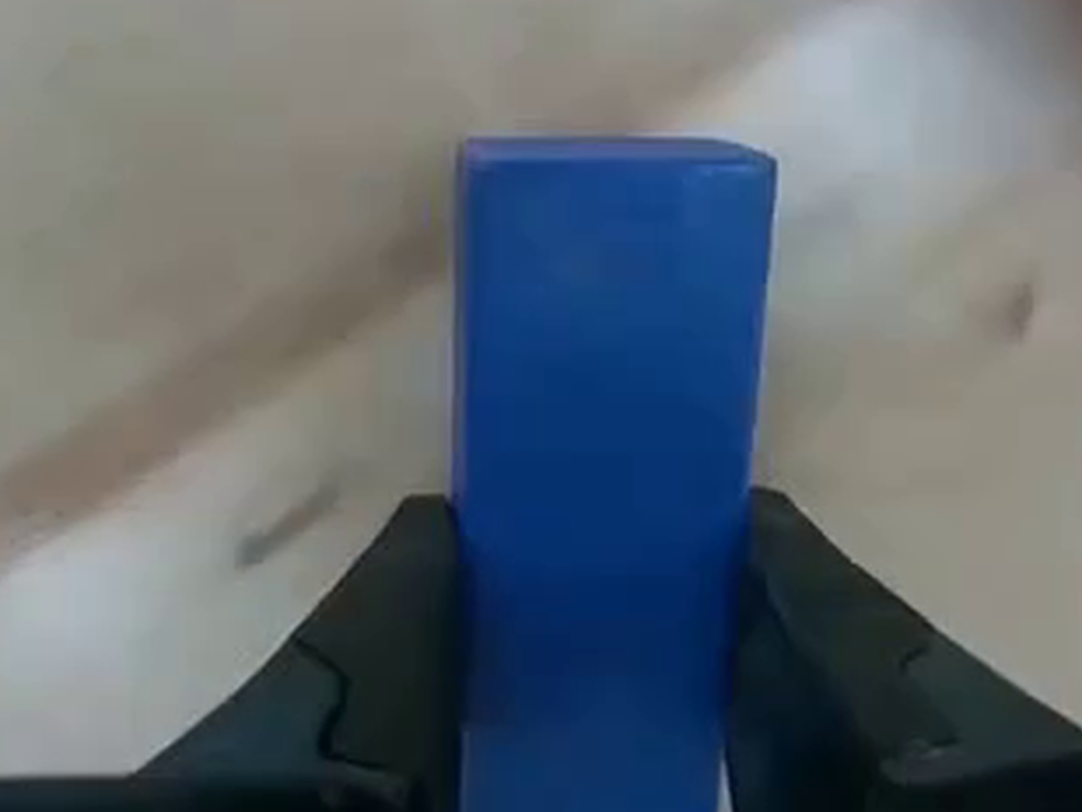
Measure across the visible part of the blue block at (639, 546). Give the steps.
Physical size ≈ 2.3 cm
Edges: (464, 542), (741, 549)
Size in pixels = √((741 - 464)² + (549 - 542)²) = 277 px
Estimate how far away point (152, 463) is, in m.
0.103
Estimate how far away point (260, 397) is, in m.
0.102
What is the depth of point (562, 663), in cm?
9.6
